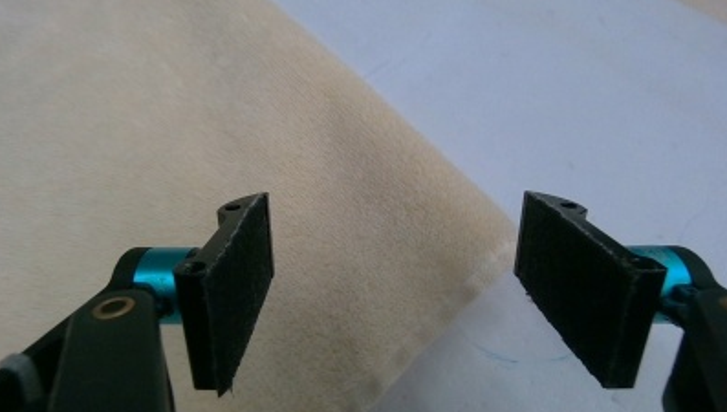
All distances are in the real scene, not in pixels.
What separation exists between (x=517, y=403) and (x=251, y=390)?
81 millimetres

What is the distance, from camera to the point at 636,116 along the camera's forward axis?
0.564 feet

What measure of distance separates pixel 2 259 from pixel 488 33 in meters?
0.223

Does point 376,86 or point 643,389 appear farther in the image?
point 376,86

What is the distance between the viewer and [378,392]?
0.402 ft

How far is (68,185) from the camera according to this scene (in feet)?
0.501

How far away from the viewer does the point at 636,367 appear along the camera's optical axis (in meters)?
0.072

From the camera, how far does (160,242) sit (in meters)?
0.143

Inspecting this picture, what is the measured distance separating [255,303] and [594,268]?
0.070 m

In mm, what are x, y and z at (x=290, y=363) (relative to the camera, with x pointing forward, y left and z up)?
(126, 23, -50)

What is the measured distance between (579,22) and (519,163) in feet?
0.310

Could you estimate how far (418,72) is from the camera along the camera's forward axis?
18.2 cm

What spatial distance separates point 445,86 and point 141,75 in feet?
0.455

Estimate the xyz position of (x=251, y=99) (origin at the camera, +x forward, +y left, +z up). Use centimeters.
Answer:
(17.3, 4.9, 4.7)

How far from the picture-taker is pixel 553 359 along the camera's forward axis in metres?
0.128

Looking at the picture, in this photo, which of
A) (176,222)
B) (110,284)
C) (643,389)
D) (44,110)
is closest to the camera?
(110,284)

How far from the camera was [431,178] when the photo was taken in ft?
0.510

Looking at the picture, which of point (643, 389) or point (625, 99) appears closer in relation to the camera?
point (643, 389)

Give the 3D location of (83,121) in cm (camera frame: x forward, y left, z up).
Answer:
(16.7, 12.1, 3.6)

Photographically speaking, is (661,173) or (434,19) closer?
(661,173)

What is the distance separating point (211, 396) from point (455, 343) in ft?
0.256

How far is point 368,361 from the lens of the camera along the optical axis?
0.126 metres

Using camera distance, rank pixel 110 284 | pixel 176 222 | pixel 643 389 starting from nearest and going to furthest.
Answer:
pixel 110 284
pixel 643 389
pixel 176 222
